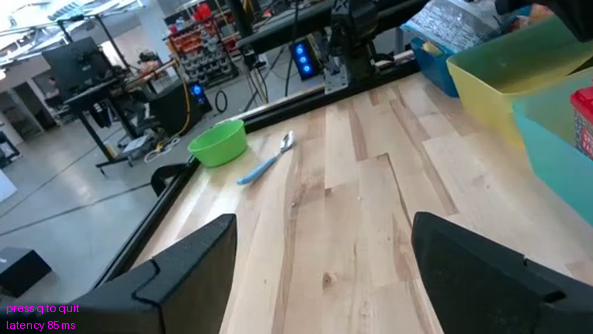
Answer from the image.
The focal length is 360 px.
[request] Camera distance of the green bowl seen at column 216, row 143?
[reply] 67.9 cm
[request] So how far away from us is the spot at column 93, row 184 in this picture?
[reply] 428.2 cm
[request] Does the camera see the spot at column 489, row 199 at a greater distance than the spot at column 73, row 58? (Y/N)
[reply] N
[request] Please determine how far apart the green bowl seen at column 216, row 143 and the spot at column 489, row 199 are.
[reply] 48.6 cm
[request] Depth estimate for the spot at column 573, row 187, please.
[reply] 26.8 cm
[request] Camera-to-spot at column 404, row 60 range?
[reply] 74.7 cm
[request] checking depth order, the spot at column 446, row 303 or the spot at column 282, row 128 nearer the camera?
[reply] The spot at column 446, row 303
